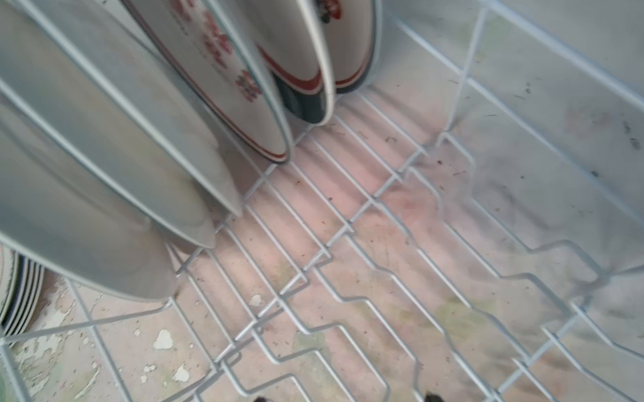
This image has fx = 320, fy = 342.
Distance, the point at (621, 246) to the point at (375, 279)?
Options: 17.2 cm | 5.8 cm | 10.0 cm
17.2 cm
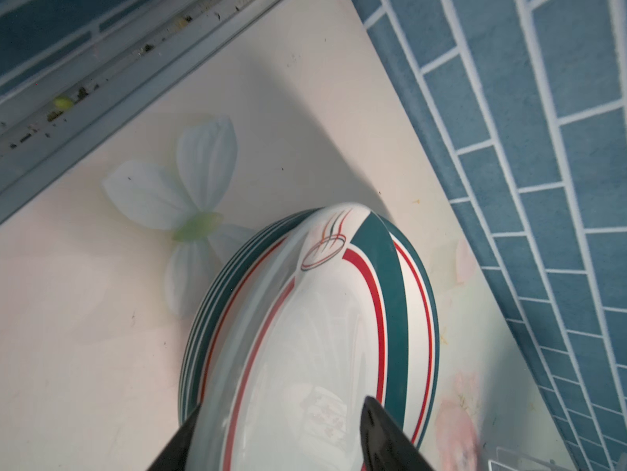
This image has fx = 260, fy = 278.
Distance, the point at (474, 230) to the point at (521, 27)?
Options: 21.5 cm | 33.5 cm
21.5 cm
